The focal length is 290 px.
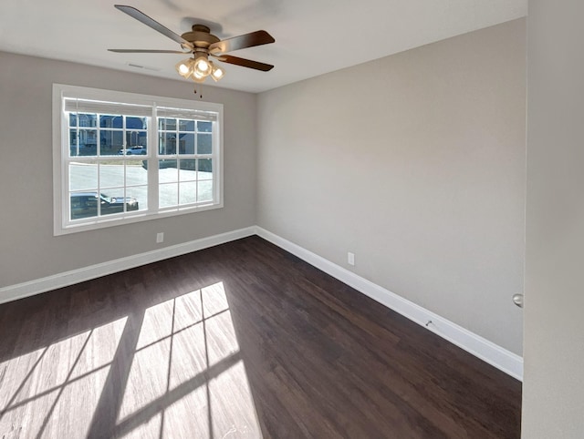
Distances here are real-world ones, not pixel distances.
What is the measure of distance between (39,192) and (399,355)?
12.7ft

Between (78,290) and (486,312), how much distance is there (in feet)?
13.2

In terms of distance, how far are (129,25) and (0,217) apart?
91.8 inches

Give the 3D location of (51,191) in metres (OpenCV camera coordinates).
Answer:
(-2.61, -0.30, 3.12)

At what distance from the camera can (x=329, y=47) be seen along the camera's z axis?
2.53m

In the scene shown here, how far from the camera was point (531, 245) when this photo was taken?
2.24 feet

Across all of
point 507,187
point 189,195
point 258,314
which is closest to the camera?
point 507,187

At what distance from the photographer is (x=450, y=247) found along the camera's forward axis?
2.45 meters

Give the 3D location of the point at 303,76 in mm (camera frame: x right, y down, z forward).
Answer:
(141, -1771, 3531)

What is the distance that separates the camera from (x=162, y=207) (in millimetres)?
4078

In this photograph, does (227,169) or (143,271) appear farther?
(227,169)

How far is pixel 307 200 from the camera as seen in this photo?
13.0ft

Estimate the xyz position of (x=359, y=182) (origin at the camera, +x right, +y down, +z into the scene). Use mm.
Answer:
(753, -410, 3176)

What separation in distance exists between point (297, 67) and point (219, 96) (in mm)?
1646

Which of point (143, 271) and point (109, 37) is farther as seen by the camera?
point (143, 271)

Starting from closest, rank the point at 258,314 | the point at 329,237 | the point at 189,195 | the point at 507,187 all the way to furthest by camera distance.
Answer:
the point at 507,187, the point at 258,314, the point at 329,237, the point at 189,195

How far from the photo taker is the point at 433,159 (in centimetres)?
247

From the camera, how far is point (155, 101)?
3717 mm

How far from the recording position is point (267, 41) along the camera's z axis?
1.74 meters

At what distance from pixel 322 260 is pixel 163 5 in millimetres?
2998

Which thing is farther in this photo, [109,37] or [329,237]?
[329,237]

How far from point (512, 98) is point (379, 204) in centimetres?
137

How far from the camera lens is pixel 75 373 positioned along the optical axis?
205cm
